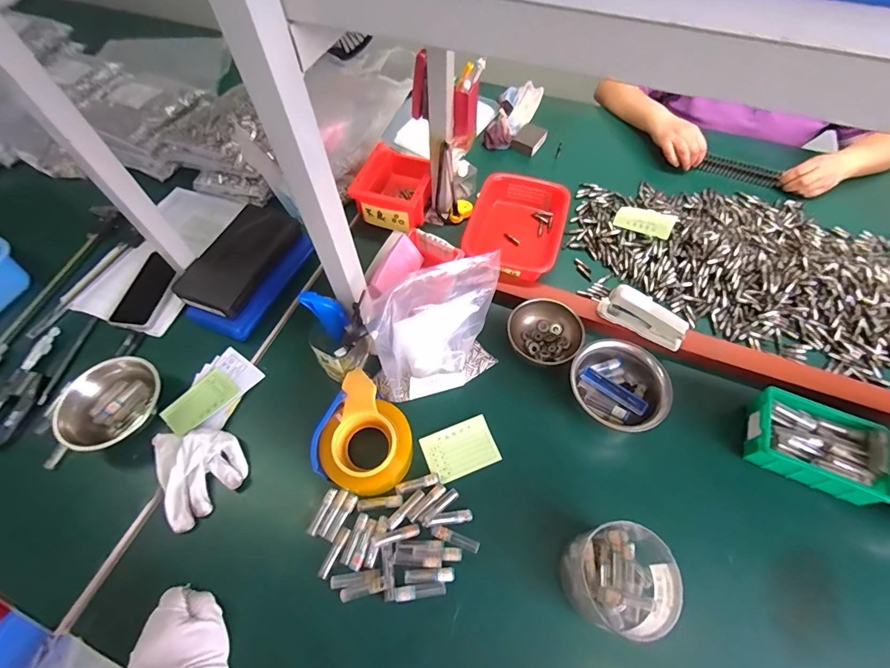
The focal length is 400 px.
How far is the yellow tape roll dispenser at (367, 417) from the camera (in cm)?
53.4
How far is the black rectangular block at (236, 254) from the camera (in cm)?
64.9
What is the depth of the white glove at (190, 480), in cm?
53.5
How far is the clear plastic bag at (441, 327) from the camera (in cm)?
53.2
